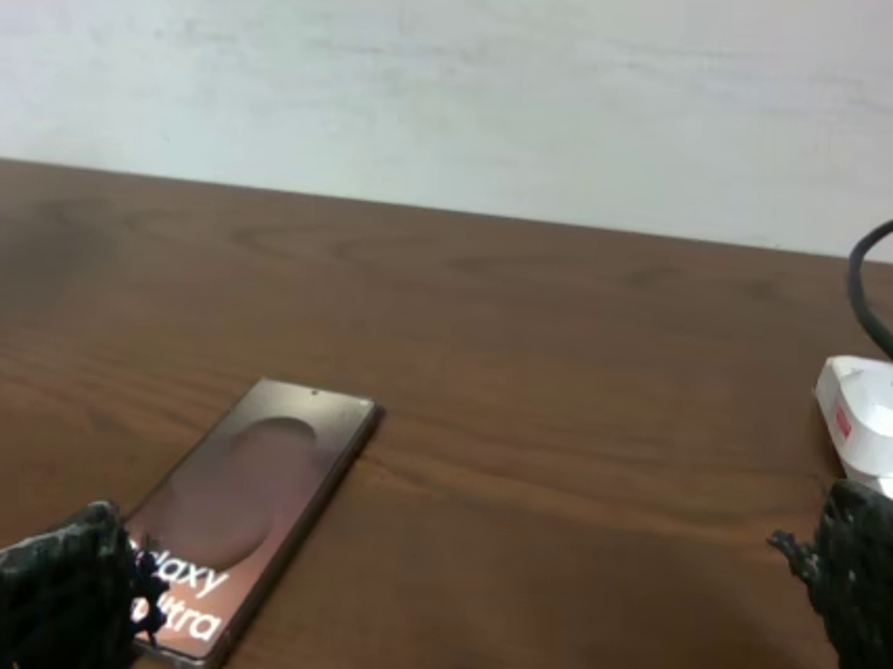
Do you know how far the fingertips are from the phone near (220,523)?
24.1cm
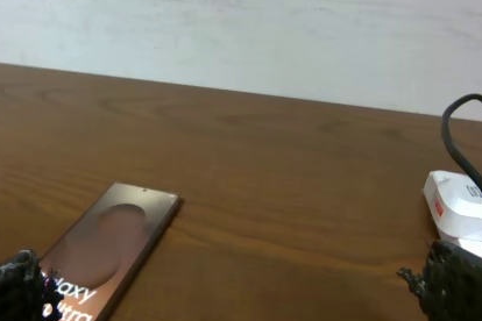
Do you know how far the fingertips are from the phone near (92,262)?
24.3cm
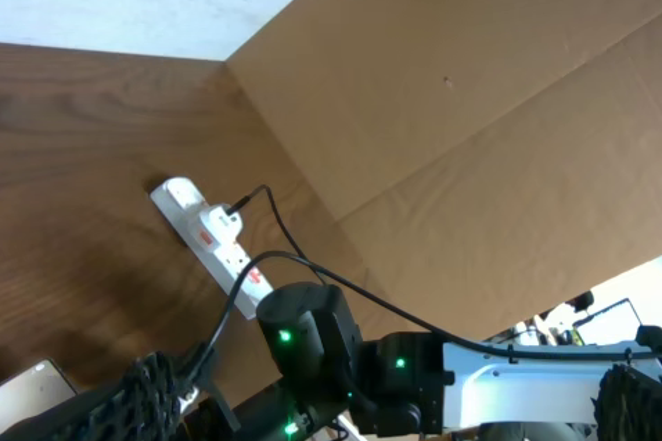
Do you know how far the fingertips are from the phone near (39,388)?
33.6cm
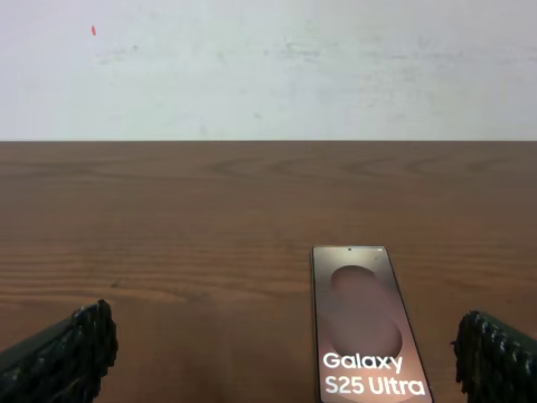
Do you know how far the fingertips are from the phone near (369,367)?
19.2cm
